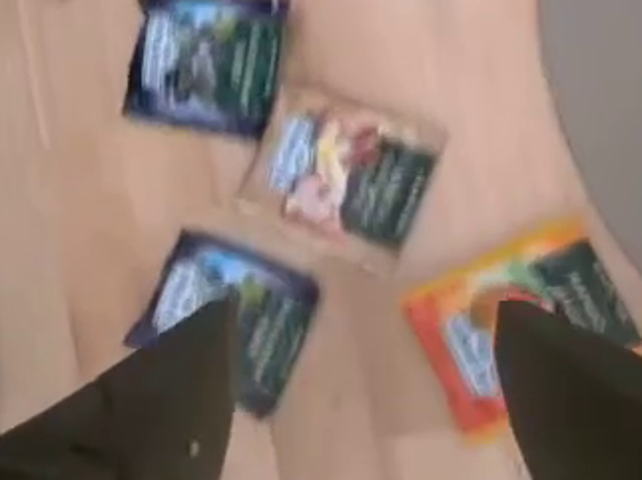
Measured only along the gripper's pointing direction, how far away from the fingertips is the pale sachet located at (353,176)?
0.164 m
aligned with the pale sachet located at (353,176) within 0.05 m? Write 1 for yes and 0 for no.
1
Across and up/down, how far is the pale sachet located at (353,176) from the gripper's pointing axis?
right by 0.007 m, down by 0.023 m
